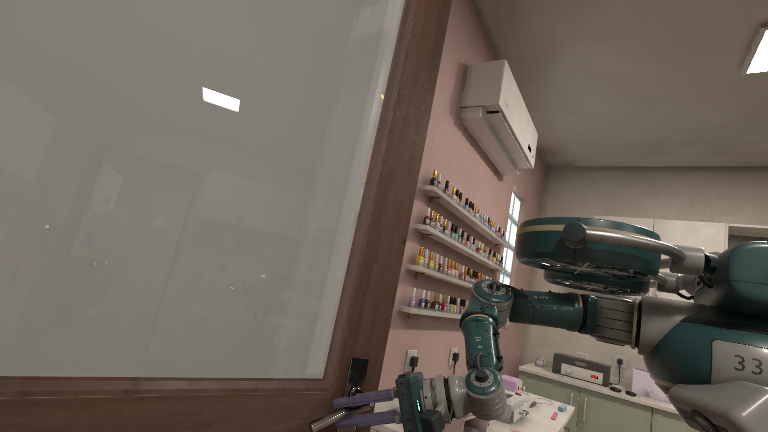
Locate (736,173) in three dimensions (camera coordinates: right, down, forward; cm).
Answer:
(264.1, -31.8, 288.0)

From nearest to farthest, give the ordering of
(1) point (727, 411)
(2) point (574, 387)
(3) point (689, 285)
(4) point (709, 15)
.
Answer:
(1) point (727, 411) < (3) point (689, 285) < (4) point (709, 15) < (2) point (574, 387)

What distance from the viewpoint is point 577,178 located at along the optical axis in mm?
3450

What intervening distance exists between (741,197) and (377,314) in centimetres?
338.7

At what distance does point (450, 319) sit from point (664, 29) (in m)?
1.685

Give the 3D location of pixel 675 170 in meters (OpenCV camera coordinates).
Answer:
(2.338, -0.365, 3.084)

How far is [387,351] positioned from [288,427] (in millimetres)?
830

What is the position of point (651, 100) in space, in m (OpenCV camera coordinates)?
(1.611, -0.696, 2.315)

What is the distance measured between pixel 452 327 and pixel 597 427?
1.419m

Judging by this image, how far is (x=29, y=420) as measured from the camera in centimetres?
41.9

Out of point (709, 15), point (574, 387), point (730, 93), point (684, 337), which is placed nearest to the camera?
point (684, 337)

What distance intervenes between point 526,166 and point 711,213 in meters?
1.739

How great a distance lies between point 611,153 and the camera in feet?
10.155

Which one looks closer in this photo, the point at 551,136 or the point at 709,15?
the point at 709,15

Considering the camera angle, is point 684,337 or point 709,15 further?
point 709,15

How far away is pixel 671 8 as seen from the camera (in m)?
1.659

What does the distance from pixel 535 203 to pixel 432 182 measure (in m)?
2.122

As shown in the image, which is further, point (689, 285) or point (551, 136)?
point (551, 136)

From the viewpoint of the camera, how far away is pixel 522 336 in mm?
3273

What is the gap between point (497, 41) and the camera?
6.825ft

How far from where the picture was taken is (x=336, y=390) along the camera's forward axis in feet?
2.212

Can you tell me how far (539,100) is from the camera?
8.389 ft

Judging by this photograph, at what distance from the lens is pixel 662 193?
3088 mm
